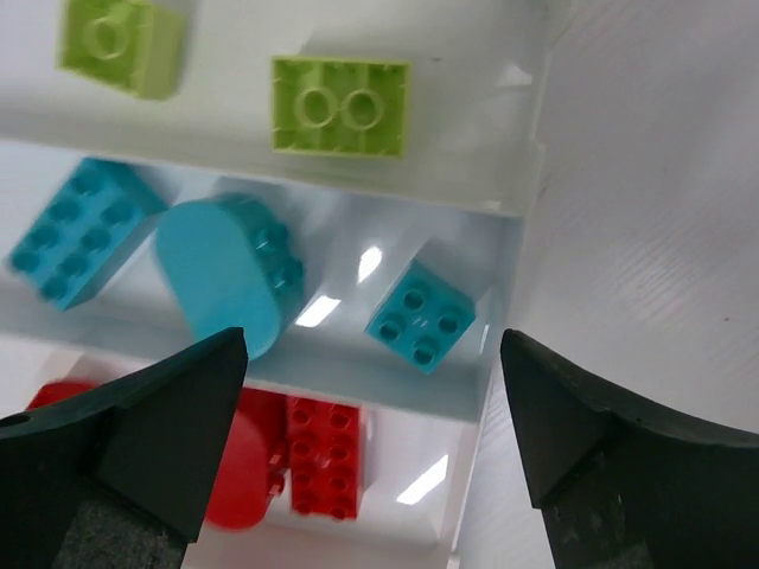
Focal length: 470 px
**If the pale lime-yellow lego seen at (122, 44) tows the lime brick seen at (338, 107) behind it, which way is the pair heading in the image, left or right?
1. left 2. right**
1.

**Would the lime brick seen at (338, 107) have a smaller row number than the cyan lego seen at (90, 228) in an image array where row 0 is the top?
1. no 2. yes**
2.

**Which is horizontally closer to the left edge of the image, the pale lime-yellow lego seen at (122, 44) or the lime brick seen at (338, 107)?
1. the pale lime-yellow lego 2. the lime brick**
1.

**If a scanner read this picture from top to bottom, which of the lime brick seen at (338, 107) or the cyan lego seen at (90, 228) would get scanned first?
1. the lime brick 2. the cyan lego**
1.

